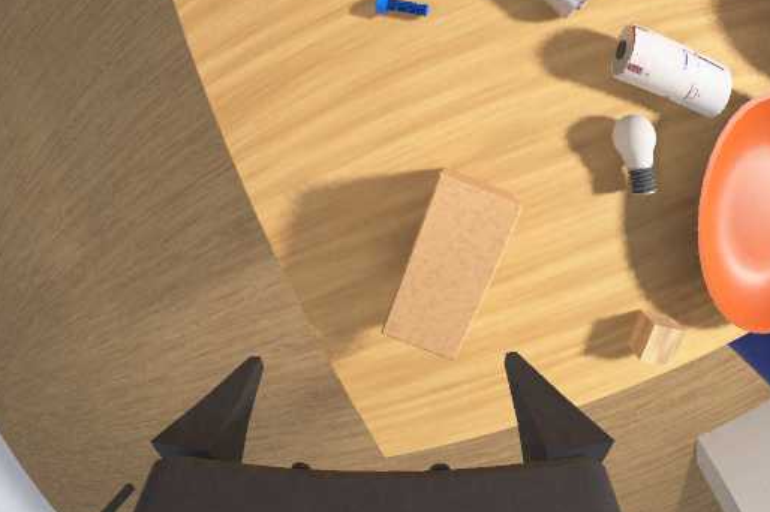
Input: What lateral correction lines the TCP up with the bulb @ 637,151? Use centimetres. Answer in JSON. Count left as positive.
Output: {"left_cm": -10.4}
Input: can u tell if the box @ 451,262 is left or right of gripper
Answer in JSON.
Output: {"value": "right"}
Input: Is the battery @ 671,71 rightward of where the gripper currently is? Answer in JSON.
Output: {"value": true}
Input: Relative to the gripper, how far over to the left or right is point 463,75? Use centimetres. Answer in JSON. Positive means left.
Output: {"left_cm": -3.5}
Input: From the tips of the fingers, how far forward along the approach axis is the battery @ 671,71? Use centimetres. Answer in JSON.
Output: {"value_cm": 3.5}
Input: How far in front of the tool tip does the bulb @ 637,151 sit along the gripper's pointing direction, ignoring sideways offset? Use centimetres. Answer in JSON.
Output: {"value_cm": 3.6}
